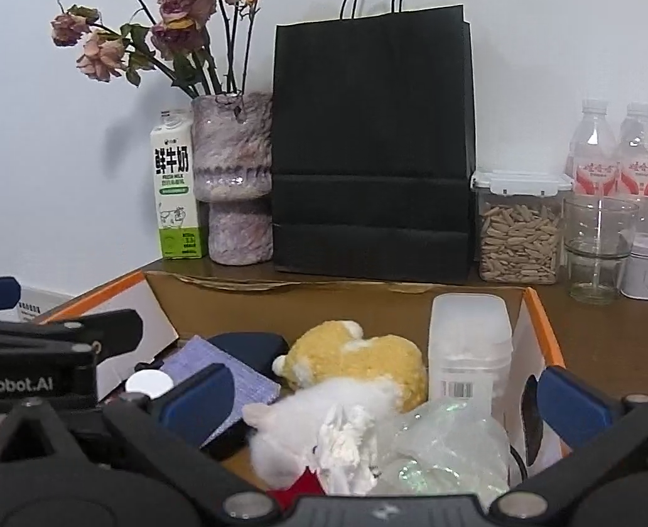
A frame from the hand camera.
Between the white plastic container at pixel column 468, row 345 and the yellow plush toy at pixel column 355, row 360, the distance is 7.1 centimeters.
Measured from the camera, the yellow plush toy at pixel column 355, row 360 is 26.8 centimeters away.
The estimated depth of the crumpled iridescent plastic bag at pixel column 449, row 451 from the camera is 15.9 centimeters.
A straight line from the point at column 304, row 53 to the crumpled iridescent plastic bag at pixel column 449, row 451 would be 53.2 centimeters long.
Of the point at column 292, row 482 and the point at column 324, row 474, the one farther from the camera is the point at column 292, row 482.
The white plastic container at pixel column 468, row 345 has a depth from the camera of 22.6 centimeters.
The estimated depth of the point at column 304, row 53 from the camera is 56.1 centimeters.
